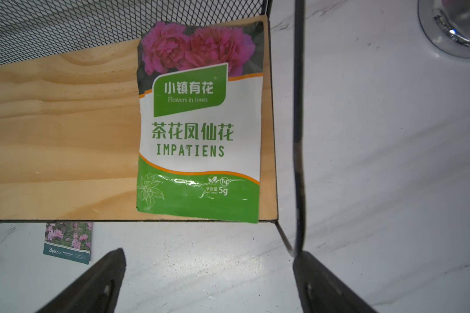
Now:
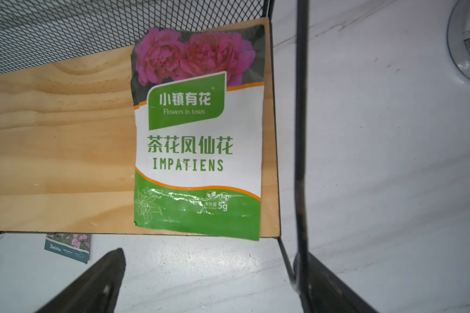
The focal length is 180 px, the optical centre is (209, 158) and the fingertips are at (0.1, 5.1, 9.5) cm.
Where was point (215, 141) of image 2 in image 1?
[217, 128]
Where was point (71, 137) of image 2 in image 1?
[75, 125]
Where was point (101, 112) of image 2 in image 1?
[107, 100]
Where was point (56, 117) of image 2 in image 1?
[62, 106]
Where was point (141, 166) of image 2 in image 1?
[145, 152]
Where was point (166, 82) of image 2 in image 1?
[171, 72]
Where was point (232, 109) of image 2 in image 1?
[233, 98]
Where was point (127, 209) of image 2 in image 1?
[130, 194]
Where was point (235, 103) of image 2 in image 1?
[235, 93]
